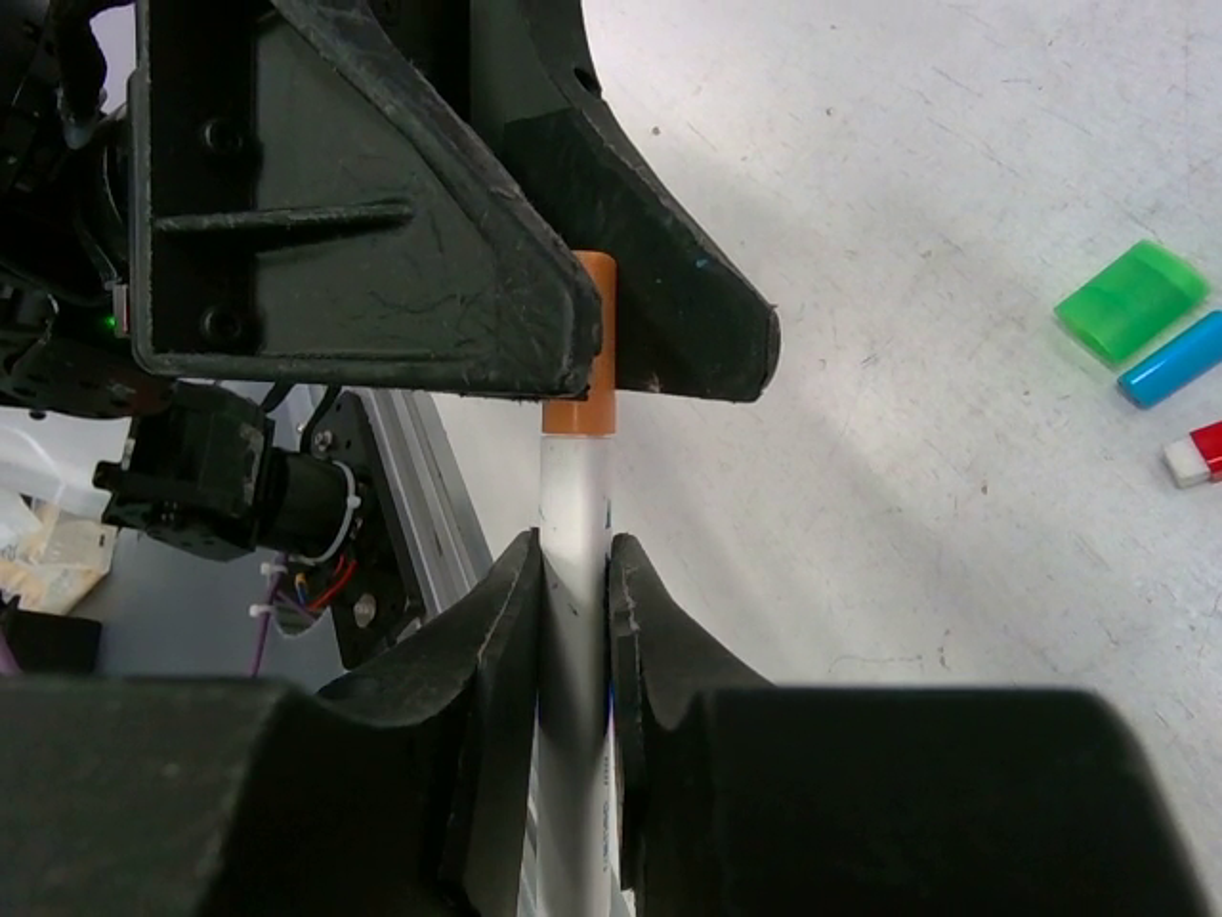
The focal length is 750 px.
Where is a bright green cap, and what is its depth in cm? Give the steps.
Location: (1148, 287)
Edge pixels: (1108, 268), (1158, 333)
Apparent size = √((1158 - 1108)² + (333 - 268)²) = 82 px
Real size ≈ 2.5 cm
Depth = focal length × real size / apparent size = 750 × 2.5 / 82 = 22.9 cm
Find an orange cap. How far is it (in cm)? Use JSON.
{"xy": [592, 415], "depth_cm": 12.7}
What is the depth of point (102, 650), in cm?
73.6
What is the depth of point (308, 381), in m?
0.11
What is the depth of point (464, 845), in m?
0.07
